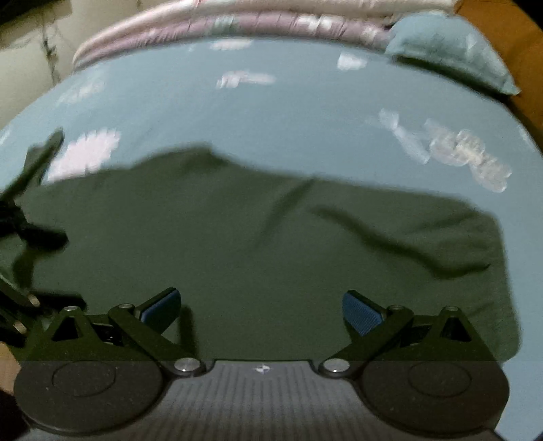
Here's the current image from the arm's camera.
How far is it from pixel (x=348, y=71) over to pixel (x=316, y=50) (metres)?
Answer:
around 0.203 m
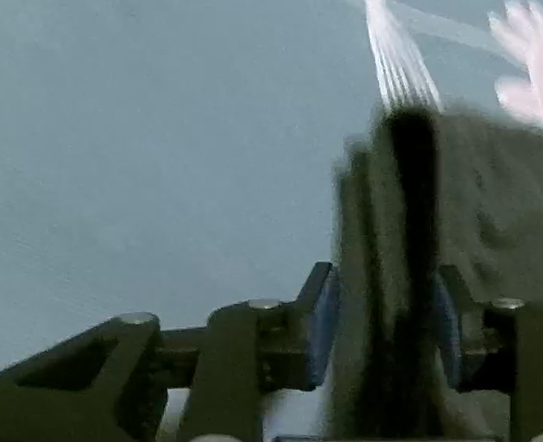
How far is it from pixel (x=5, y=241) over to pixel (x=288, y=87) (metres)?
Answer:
around 0.123 m
